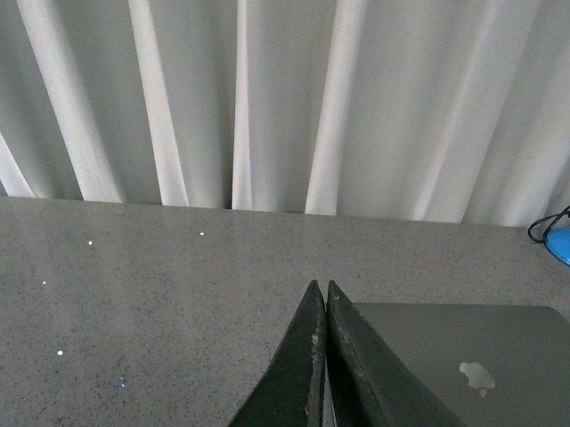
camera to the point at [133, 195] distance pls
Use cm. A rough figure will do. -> approx. 67 cm
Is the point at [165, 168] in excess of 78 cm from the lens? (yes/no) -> no
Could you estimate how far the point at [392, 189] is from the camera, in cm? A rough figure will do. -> approx. 64 cm
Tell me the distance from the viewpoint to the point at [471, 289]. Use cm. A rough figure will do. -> approx. 49 cm
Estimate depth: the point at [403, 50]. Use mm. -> approx. 512 mm
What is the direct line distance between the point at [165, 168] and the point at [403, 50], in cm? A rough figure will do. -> approx. 41 cm
